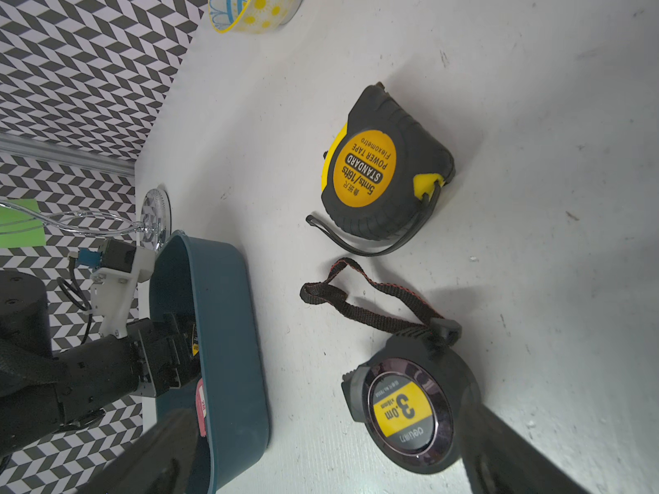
In the gripper's forward direction, the gap from the tips to the strap @ (316, 294) measures 9.7 cm.
Ignoring sideways offset, the dark teal storage box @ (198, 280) is ahead of the fingertips along the approach axis by 15.2 cm.
